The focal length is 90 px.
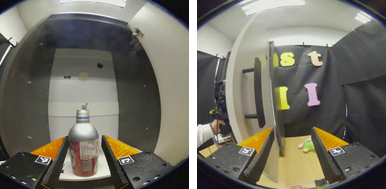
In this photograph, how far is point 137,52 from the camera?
0.28m

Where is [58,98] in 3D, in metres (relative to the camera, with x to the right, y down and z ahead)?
(-0.169, 0.020, 0.395)

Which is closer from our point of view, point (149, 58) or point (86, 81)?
point (149, 58)

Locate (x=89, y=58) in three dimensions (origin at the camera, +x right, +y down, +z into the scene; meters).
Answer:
(-0.028, -0.234, 0.478)

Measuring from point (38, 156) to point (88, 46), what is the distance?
0.57m

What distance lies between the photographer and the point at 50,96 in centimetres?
38.7

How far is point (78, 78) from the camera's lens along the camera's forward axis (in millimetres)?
439

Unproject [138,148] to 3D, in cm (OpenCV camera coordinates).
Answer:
(17.6, 23.5, 25.3)

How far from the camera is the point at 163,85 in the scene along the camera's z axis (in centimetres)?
17.9

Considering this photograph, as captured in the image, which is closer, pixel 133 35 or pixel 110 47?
pixel 133 35

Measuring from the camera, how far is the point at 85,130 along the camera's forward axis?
0.13 m

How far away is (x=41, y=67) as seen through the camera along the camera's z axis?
263 mm

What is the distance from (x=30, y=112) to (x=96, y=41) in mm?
467

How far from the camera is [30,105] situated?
0.19m

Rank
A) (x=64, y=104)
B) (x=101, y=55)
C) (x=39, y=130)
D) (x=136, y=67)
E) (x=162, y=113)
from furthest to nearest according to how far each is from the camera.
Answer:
(x=101, y=55)
(x=64, y=104)
(x=136, y=67)
(x=39, y=130)
(x=162, y=113)

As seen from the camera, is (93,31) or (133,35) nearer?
(133,35)

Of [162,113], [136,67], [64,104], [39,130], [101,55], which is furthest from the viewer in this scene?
[101,55]

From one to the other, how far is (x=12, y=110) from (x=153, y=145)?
14.57 inches

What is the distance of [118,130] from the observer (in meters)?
0.43

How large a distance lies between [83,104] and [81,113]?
286 millimetres

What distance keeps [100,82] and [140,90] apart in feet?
0.75

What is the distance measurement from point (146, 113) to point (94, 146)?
0.710ft

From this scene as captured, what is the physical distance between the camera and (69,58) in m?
0.45
